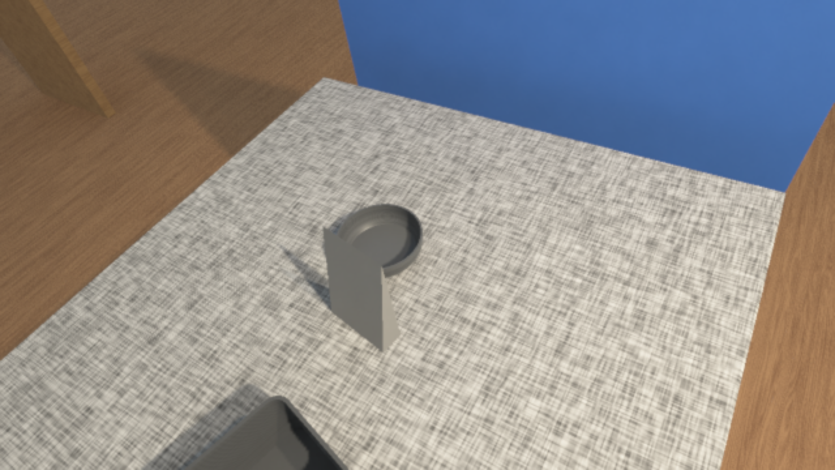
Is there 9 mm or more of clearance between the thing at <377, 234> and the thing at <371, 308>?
Yes
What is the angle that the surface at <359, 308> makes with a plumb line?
13 degrees
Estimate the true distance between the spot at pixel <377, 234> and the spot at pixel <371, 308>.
113 mm
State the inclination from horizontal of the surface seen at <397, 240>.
0 degrees
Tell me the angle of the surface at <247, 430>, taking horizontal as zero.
89 degrees
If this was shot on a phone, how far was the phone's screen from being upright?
48 degrees
